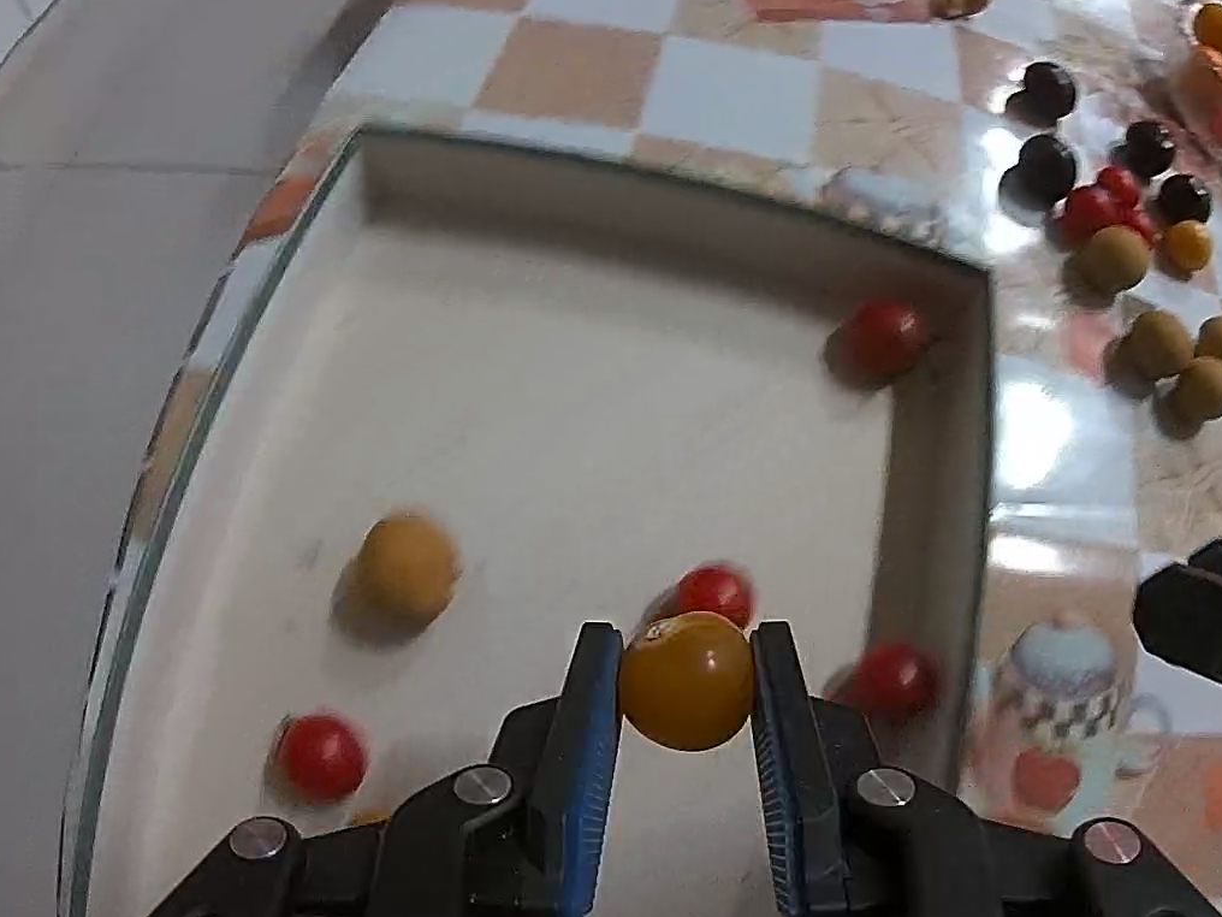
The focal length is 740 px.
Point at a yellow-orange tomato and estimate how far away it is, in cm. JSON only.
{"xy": [689, 666], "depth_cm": 11.0}
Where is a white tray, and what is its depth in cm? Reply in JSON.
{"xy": [556, 356], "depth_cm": 22.3}
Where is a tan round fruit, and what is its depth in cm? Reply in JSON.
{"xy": [402, 574], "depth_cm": 16.9}
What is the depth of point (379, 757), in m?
0.174
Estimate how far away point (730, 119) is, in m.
0.270
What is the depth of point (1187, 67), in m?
0.282
